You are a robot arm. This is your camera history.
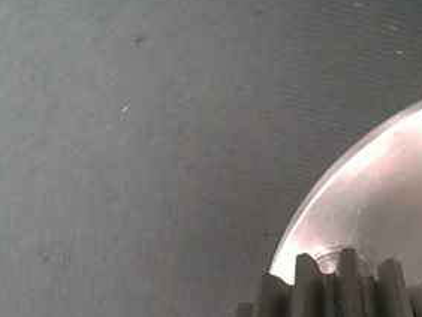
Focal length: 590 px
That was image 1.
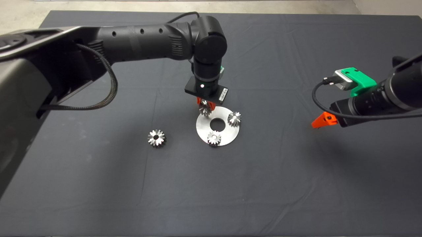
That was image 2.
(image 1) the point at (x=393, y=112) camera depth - 5 in.
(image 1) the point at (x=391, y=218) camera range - 5 in.
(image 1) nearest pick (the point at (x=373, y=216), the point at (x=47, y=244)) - The point at (x=373, y=216).
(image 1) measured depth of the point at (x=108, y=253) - 6 in.
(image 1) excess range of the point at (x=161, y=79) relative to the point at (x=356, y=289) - 2 in.
